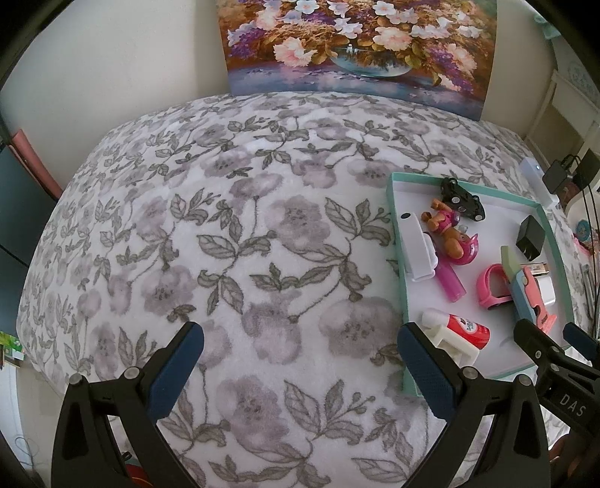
Between the surface at (428, 121) and the surface at (249, 439), the one that lies farther from the camera is the surface at (428, 121).
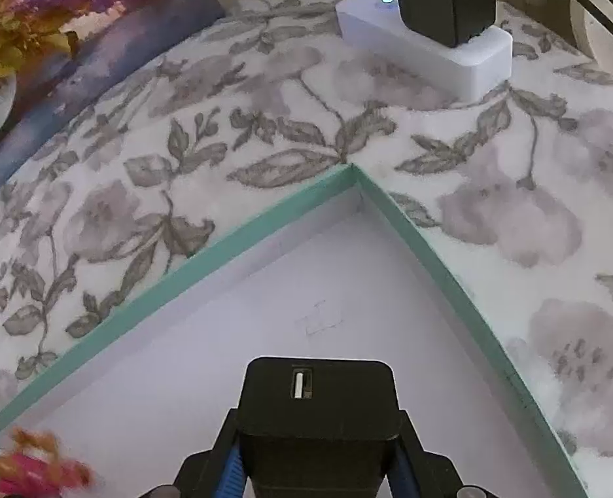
Between the surface at (540, 198) and the surface at (574, 433), the one that lies farther from the camera is the surface at (540, 198).
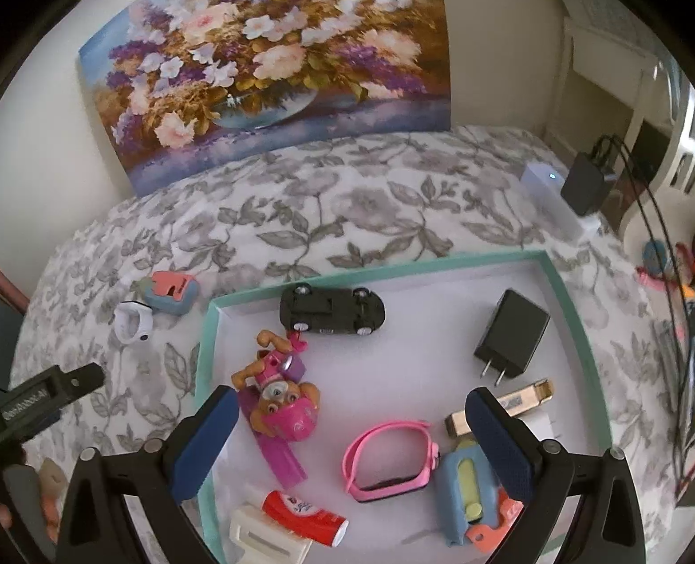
Between the surface at (455, 470) and the surface at (371, 362), the one that lies farther from the camera is the surface at (371, 362).
